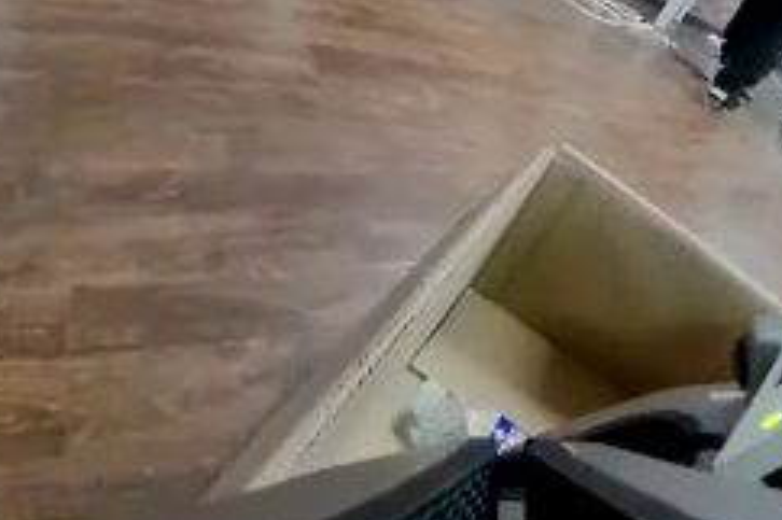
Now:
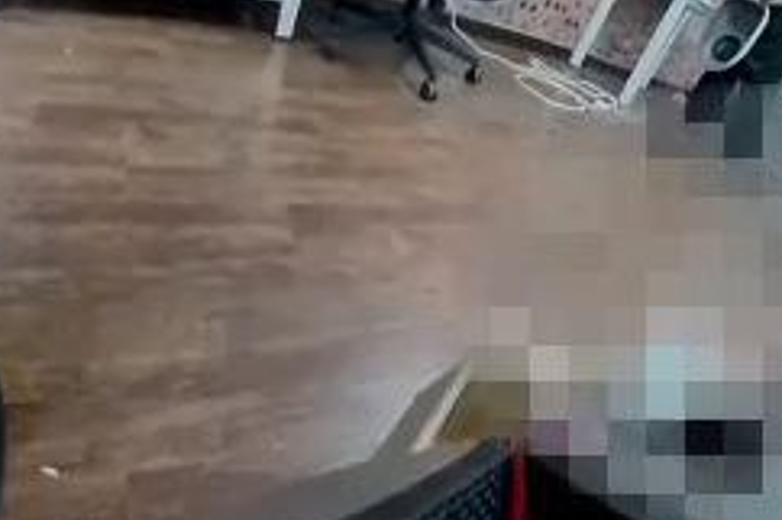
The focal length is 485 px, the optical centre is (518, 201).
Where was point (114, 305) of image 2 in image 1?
[94, 109]
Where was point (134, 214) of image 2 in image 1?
[132, 31]
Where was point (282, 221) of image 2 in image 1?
[301, 56]
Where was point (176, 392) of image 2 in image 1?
[152, 202]
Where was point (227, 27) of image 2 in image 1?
out of view
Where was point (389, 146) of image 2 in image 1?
[420, 13]
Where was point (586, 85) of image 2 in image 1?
[622, 6]
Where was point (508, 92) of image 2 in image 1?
out of view
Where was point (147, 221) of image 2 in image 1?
[146, 38]
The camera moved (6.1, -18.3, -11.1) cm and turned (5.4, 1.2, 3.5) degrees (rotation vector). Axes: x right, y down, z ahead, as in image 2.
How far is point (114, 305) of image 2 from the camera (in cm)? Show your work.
Same point in image 1: (94, 109)
Lens distortion: too large to triangulate
Depth: about 57.5 cm
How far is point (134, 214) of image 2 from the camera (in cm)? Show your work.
Same point in image 1: (132, 31)
Lens distortion: too large to triangulate
Depth: about 70.8 cm
